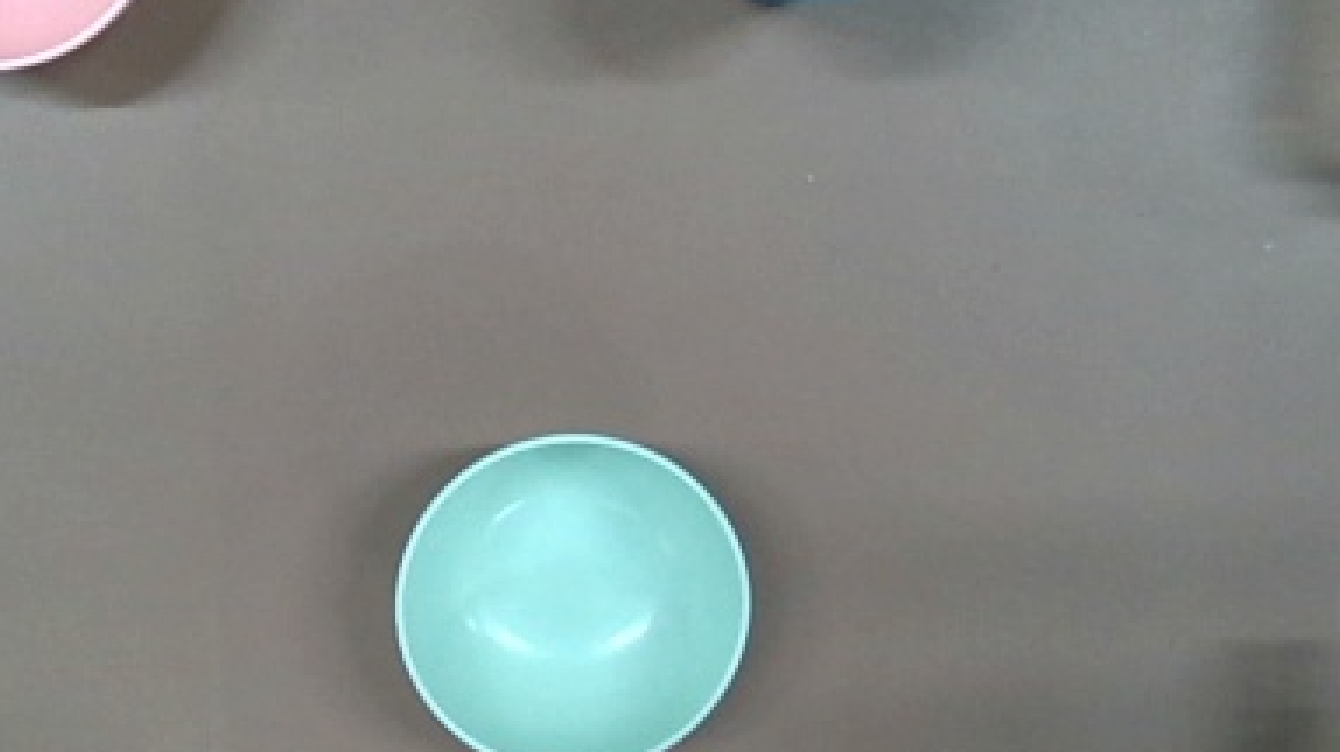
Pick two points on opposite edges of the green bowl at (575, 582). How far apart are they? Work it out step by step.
Real size ≈ 13.7 cm
Edge pixels: (397, 605), (746, 605)
Size in pixels = 746 - 397 = 349 px
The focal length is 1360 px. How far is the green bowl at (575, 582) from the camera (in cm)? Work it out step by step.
Distance = focal length * real size / size in pixels = 1360 * 13.7 / 349 = 53.4 cm
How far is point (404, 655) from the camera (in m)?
0.523
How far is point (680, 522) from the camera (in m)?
0.538
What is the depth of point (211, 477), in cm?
55.8
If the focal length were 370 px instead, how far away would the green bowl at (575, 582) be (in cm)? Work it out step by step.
Distance = focal length * real size / size in pixels = 370 * 13.7 / 349 = 14.5 cm
